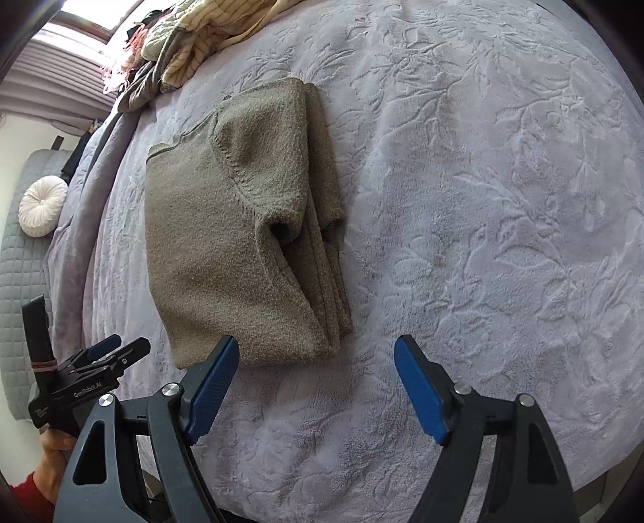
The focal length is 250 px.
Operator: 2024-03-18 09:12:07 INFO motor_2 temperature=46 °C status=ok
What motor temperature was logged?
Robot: The log gives motor_2's temperature as 46 °C.
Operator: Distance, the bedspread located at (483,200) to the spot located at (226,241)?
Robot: 18.7 centimetres
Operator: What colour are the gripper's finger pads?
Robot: Blue.
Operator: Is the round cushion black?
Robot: No, it's cream-white.
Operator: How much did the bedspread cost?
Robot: I can't tell its price from the photo.
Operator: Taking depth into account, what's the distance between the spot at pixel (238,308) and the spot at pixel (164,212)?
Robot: 14.6 centimetres
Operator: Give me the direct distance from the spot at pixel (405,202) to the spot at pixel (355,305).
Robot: 7.7 centimetres
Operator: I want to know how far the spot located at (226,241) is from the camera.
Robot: 18.3 centimetres
